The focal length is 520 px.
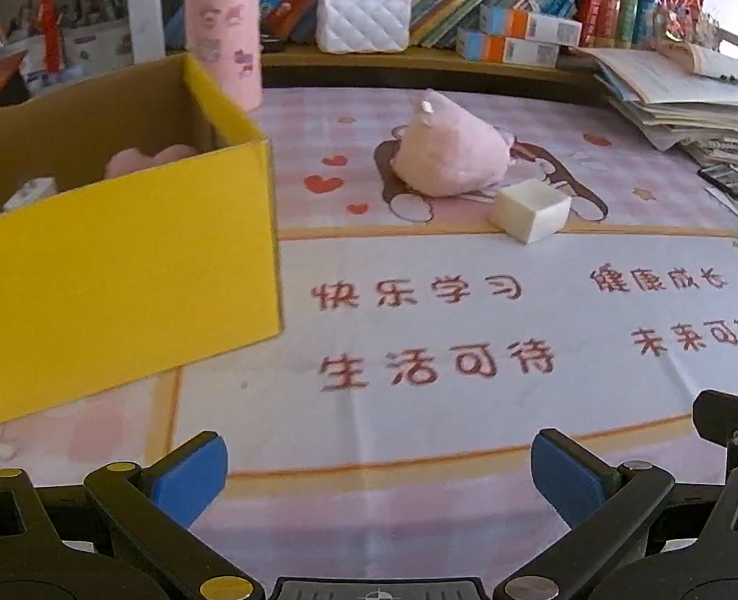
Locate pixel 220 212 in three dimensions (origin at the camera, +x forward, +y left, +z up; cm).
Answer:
(22.6, 6.7, 3.9)

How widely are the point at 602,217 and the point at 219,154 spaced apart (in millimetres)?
343

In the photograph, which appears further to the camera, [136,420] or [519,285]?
[519,285]

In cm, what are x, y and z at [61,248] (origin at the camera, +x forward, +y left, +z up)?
(19.4, 13.2, 2.3)

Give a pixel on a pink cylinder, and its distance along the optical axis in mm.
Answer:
(224, 39), 501 mm

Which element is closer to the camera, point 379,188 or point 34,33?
point 379,188

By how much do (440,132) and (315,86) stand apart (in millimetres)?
381

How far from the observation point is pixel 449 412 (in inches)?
10.13

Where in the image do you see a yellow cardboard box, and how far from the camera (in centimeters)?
(52,283), 20.2 centimeters

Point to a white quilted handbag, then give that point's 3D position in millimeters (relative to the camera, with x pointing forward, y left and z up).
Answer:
(364,22), at (621, 8, 368)

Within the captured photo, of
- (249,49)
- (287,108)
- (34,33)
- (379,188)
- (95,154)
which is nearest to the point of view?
(95,154)

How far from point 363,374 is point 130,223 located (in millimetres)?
140

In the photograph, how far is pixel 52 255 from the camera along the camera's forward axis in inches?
7.64

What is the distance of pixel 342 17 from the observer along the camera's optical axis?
0.61 meters

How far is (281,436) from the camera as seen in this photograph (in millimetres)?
241

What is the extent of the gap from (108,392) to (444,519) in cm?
18.4

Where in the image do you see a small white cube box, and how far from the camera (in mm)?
(531, 211), 364 mm

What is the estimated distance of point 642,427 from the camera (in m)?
0.25

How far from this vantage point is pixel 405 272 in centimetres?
34.4

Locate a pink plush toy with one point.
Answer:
[453, 154]

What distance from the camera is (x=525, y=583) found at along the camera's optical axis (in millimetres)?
60

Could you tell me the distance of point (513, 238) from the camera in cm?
38.4
